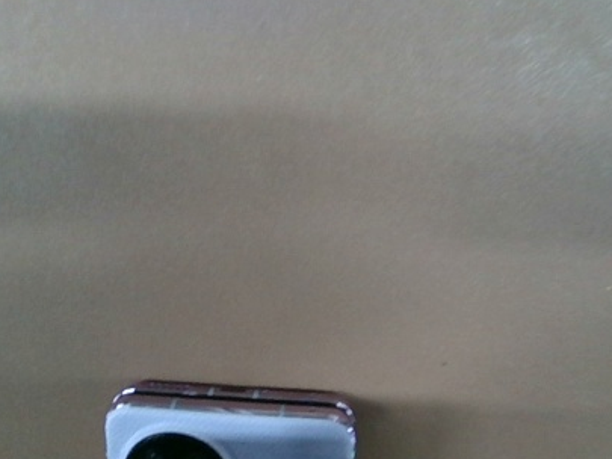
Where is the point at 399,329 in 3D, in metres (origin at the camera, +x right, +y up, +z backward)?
(0.028, -0.030, -0.171)

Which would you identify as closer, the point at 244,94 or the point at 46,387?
the point at 244,94

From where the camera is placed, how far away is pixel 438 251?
16.5 centimetres

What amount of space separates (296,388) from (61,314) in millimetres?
75

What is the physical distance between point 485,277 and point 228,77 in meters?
0.090

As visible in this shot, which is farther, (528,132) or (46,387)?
(46,387)

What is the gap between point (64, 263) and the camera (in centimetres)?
17.3

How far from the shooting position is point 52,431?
0.185 meters

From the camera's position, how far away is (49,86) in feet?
0.533

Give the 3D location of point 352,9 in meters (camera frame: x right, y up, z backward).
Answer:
(0.012, 0.056, -0.154)

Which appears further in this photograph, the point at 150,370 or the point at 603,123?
the point at 150,370

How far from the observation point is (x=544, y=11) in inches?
5.93

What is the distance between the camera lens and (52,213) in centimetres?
17.0

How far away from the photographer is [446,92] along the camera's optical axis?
0.156 meters

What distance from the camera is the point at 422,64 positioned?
155 millimetres

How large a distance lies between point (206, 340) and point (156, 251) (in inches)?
1.20

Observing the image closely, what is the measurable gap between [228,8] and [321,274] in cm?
7.5

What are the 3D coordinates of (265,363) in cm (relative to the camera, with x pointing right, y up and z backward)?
(-1.2, -4.1, -17.5)

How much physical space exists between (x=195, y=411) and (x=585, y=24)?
0.146 metres

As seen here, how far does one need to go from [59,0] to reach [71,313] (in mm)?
87

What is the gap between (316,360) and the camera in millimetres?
174
